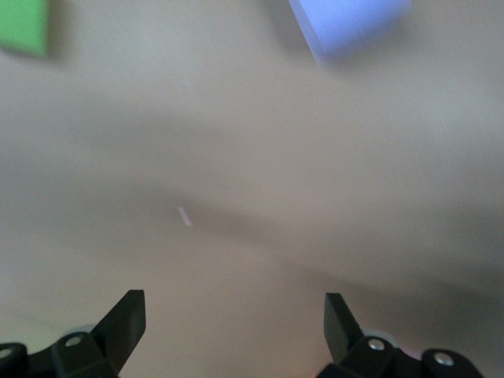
Q1. What two moves in the plane at right angles to the fingers would put the TCP in line with the green block located at column 24, row 17? [m] Answer in JSON. Positive means right and down.
A1. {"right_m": -0.206, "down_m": -0.214}

Q2. which direction should the robot hand go, and how much, to face the light blue block located at column 336, row 27 straight on
[m] Answer in JSON. Use signs: + is right and down.
A2. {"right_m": 0.063, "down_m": -0.164}

Q3. find the forward offset of the light blue block located at column 336, row 27 from the fingertips along the gripper's pointing direction
[m] Answer in JSON.
A3. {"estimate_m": 0.043}

Q4. Please estimate how far the green block located at column 24, row 17 lies ahead of the gripper tips along its pointing axis. [m] Answer in JSON.
A4. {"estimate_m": 0.139}

